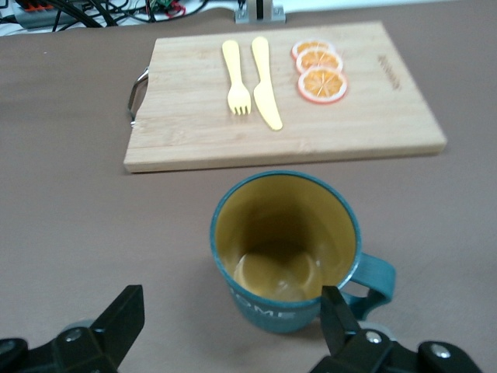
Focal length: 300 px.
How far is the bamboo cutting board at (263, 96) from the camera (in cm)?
35.1
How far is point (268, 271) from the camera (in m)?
0.247
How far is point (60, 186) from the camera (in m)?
0.314
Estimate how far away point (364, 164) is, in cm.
30.7
